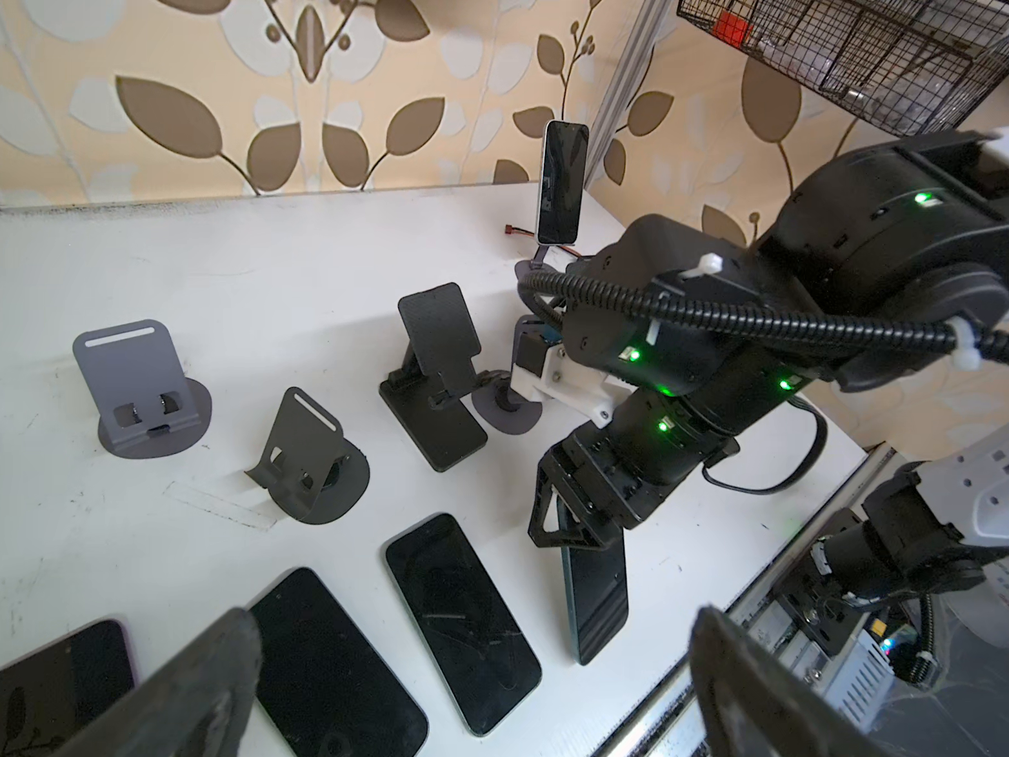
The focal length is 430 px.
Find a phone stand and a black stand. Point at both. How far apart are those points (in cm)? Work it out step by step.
Phone stand: pixel (152, 404), depth ≈ 33.8 cm
Black stand: pixel (458, 439), depth ≈ 44.8 cm
Offset in the image plane ≈ 23.8 cm
Depth offset = 44.8 - 33.8 = 11.0 cm
Straight-line distance = sqrt(offset in the image plane^2 + depth offset^2) = sqrt(23.8^2 + 11.0^2) = 26.2 cm
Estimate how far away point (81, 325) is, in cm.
41.7
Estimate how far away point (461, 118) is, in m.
0.734
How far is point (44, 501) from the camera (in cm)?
32.3
